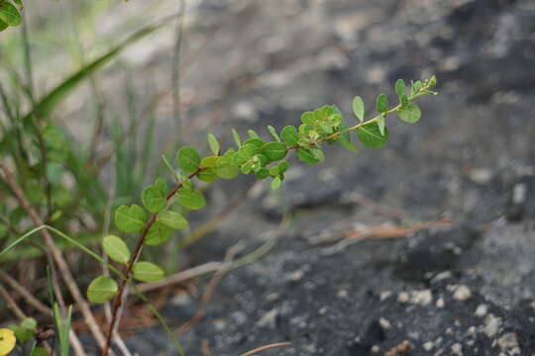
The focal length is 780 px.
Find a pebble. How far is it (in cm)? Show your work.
Position in the image: (416, 297)
Edge pixels: (397, 297), (432, 297)
Size in pixels = 432 - 397 = 35 px
True size ≈ 1.6 cm
Depth = focal length × true size / size in pixels = 780 × 1.6 / 35 = 35.7 cm
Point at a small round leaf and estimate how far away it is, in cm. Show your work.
Position in the image: (172, 220)
Edge pixels: (158, 215), (188, 224)
Size in pixels = √((188 - 158)² + (224 - 215)²) = 31 px
True size ≈ 1.3 cm
Depth = focal length × true size / size in pixels = 780 × 1.3 / 31 = 32.7 cm
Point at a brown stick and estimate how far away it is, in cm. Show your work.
Position in the image: (207, 294)
Edge pixels: (178, 337), (236, 246)
Size in pixels = √((236 - 178)² + (337 - 246)²) = 108 px
True size ≈ 5.8 cm
Depth = focal length × true size / size in pixels = 780 × 5.8 / 108 = 41.9 cm
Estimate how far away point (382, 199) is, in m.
0.456
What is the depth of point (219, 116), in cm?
56.1
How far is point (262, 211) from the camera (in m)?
0.481
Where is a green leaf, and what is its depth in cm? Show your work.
Position in the image: (147, 272)
Edge pixels: (132, 269), (164, 274)
Size in pixels = √((164 - 132)² + (274 - 269)²) = 32 px
True size ≈ 1.4 cm
Depth = focal length × true size / size in pixels = 780 × 1.4 / 32 = 34.1 cm
